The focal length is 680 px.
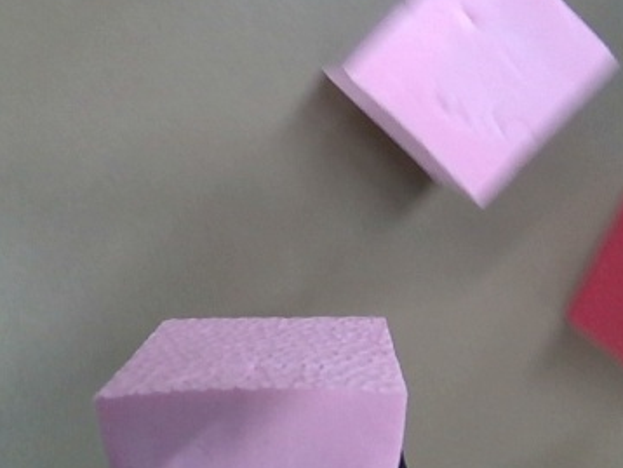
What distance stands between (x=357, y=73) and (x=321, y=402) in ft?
0.368

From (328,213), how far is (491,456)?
136mm

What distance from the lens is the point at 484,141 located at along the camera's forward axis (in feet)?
0.697

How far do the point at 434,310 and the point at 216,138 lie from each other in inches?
4.54

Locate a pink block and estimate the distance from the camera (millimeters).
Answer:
(253,454), 126 millimeters

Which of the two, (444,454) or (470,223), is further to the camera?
(444,454)

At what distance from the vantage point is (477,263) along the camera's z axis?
0.929 feet

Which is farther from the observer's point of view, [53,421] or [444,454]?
[444,454]

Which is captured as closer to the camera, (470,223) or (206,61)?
(206,61)

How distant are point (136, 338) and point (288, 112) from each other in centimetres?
11.0

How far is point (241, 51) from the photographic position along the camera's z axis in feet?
0.834

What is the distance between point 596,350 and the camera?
298 millimetres

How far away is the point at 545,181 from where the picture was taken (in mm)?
278

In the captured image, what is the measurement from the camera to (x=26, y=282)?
26.6 cm

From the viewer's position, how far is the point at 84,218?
0.262 m

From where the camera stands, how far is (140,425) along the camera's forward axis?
12.6 cm

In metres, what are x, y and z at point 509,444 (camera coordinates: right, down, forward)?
(0.089, 0.095, 0.304)

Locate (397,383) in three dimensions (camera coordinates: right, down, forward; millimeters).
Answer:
(17, 29, 130)
